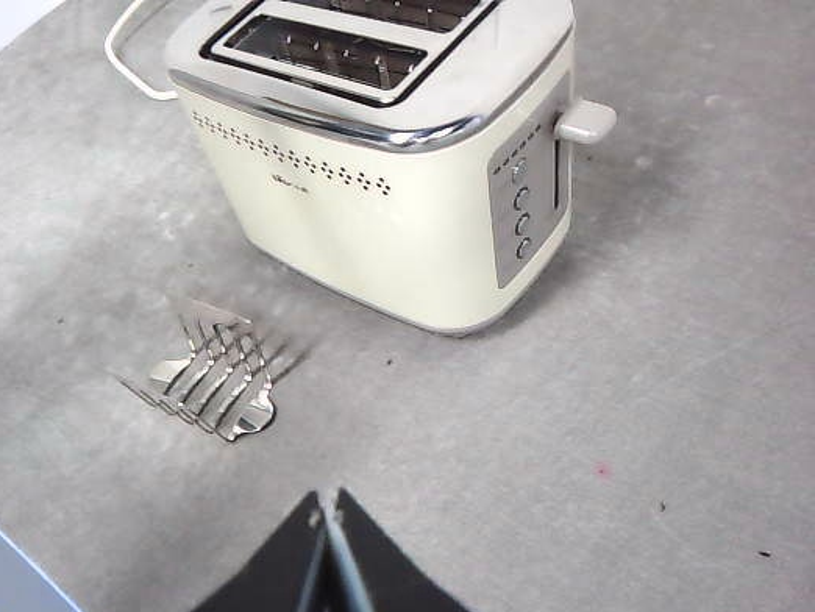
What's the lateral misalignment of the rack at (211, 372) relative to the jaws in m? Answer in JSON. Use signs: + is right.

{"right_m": -0.09}

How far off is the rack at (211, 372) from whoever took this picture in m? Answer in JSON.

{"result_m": 0.53}

